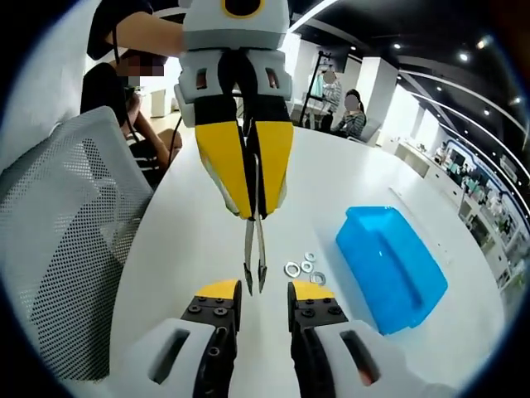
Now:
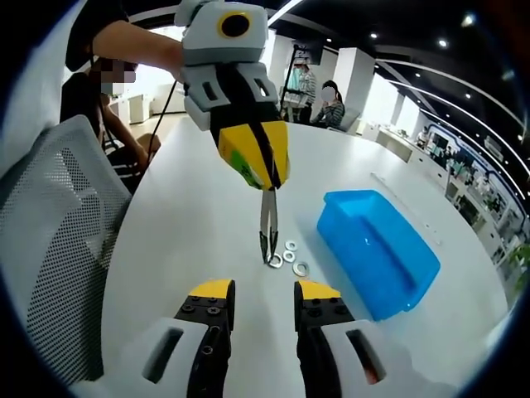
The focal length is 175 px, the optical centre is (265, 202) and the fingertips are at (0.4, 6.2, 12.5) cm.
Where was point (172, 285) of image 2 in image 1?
[185, 288]
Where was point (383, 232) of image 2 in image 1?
[396, 248]
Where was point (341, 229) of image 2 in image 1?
[358, 242]
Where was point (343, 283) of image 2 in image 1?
[355, 296]
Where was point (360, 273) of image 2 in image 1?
[372, 287]
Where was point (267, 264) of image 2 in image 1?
[284, 272]
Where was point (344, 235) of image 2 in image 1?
[360, 248]
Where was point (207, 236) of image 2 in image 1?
[225, 240]
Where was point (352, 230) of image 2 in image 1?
[368, 244]
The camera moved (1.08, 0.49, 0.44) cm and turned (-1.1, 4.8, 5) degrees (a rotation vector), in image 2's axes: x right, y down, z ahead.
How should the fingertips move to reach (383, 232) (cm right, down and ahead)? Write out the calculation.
Same point in image 1: (396, 248)
Lens distortion: too large to triangulate
Depth by eye ≈ 22.9 cm
Right of the camera ≈ 18.5 cm
Down from the camera ≈ 4.7 cm
Offset = (right, down, depth) - fingertips = (18.5, 4.7, 22.9) - (0.4, 6.2, 12.5) = (18.1, -1.5, 10.4) cm
Would closing now pinch that exact spot? no
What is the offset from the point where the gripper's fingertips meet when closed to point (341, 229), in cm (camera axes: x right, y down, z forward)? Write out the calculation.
Same point in image 1: (358, 242)
Lens distortion: too large to triangulate
Depth by eye ≈ 18.3 cm
Right of the camera ≈ 8.5 cm
Down from the camera ≈ 3.0 cm
Offset = (right, down, depth) - fingertips = (8.5, 3.0, 18.3) - (0.4, 6.2, 12.5) = (8.1, -3.2, 5.8) cm
Would closing now pinch that exact spot? no
